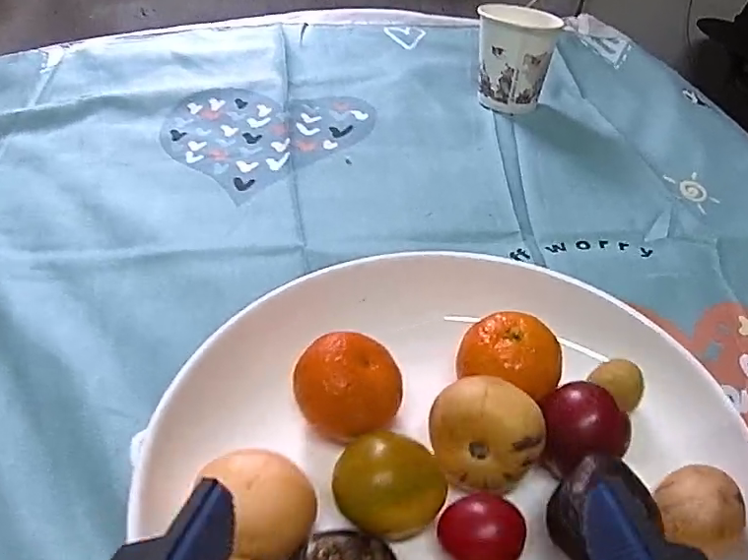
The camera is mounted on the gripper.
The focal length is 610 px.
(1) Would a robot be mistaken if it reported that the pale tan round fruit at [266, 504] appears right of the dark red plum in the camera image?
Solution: yes
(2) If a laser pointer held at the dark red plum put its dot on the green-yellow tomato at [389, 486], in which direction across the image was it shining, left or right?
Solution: left
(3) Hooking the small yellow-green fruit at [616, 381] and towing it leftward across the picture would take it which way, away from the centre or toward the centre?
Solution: toward the centre
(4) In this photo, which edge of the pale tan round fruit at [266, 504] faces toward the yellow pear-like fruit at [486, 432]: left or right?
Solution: right
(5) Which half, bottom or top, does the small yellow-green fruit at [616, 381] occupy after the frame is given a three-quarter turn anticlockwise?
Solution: bottom
